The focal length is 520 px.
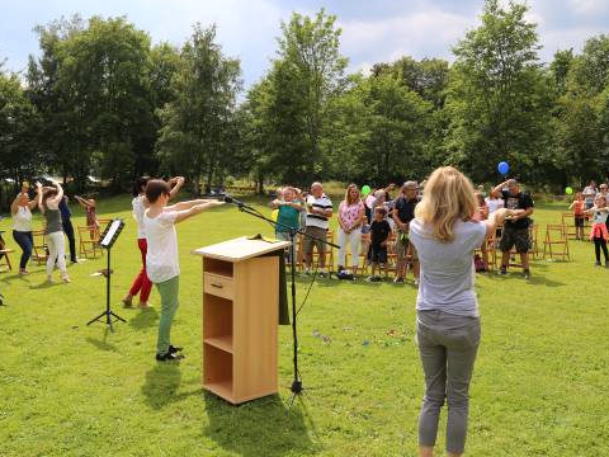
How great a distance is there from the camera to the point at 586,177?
156 feet

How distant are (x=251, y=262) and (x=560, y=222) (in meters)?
23.8

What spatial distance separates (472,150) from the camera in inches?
1789

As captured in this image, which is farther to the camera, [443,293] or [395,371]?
[395,371]

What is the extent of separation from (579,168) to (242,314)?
49.9 m

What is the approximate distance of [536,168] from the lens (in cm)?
4940

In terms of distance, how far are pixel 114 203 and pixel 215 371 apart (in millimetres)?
38842

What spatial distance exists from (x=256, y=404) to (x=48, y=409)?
2.09 meters

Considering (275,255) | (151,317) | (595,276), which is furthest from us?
(595,276)

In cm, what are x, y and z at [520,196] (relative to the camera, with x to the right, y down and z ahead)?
(491, -73, 1170)

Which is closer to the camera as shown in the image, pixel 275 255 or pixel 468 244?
pixel 468 244

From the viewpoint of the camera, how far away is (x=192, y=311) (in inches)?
358

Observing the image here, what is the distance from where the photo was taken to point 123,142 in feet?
150

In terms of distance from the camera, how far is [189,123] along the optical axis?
140ft

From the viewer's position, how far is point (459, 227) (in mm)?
3588

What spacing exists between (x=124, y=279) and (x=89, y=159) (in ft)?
125

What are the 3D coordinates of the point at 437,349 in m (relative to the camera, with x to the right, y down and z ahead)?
(0.98, 0.89, 3.85)

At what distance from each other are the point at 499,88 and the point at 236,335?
45294 mm

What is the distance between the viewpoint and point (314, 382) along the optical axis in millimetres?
5907

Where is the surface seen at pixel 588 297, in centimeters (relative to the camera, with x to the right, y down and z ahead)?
(551, 134, 1000)

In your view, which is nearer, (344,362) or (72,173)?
(344,362)

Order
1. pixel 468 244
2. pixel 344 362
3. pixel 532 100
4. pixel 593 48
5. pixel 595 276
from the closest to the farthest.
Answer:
pixel 468 244 < pixel 344 362 < pixel 595 276 < pixel 532 100 < pixel 593 48

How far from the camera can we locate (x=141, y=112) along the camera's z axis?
47812mm
